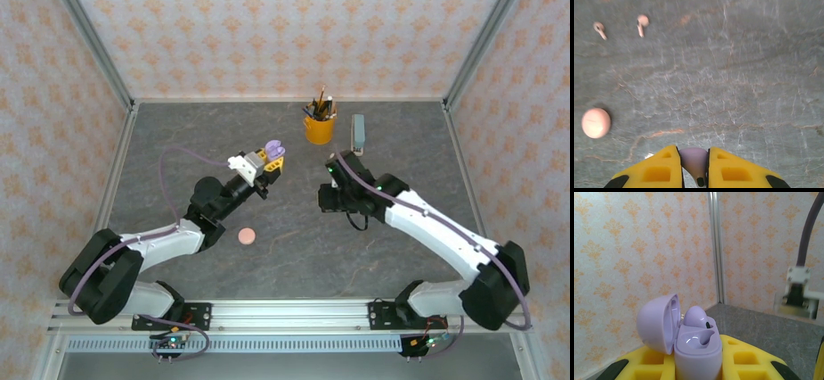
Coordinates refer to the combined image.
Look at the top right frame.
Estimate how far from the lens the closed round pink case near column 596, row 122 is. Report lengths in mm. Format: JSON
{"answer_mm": 275}
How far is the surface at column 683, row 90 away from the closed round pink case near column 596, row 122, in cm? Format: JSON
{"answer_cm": 15.3}
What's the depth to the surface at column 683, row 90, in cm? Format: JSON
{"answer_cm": 25.8}
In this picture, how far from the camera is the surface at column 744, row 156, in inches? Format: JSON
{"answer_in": 9.0}
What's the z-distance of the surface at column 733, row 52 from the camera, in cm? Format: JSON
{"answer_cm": 24.1}
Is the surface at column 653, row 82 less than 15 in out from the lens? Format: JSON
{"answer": true}
